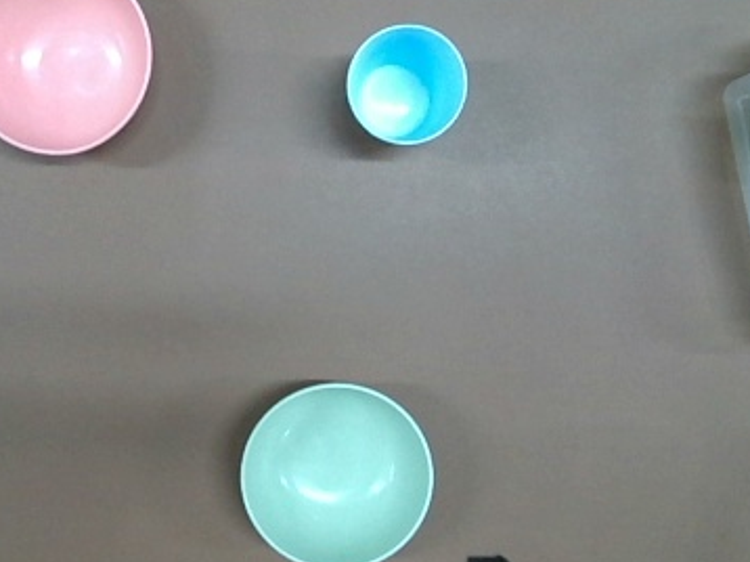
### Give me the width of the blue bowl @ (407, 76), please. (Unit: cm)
8.2 centimetres

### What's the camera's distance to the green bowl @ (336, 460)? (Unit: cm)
61.2 centimetres

